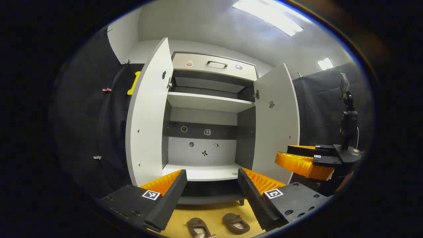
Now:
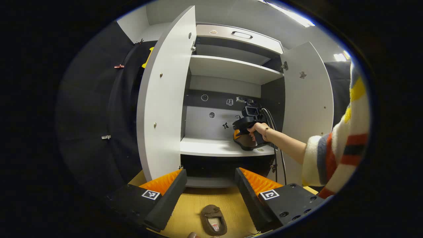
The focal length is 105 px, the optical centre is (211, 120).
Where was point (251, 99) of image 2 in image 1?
[227, 128]
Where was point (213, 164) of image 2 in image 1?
[195, 187]
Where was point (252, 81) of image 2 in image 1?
[228, 110]
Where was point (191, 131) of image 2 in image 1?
[173, 158]
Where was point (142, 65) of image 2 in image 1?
[128, 92]
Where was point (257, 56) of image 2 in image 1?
[231, 85]
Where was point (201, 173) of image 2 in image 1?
[184, 195]
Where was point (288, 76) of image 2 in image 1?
[258, 106]
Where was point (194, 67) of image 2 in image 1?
[172, 101]
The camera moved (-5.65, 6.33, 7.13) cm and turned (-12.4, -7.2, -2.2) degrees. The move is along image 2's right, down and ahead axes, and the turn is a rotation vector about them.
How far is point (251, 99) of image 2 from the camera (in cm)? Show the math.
Match in image 1: (227, 128)
Lens distortion: too large to triangulate
Depth ≈ 66.9 cm
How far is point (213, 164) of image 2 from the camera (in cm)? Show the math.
Match in image 1: (195, 187)
Lens distortion: too large to triangulate
Depth ≈ 62.9 cm
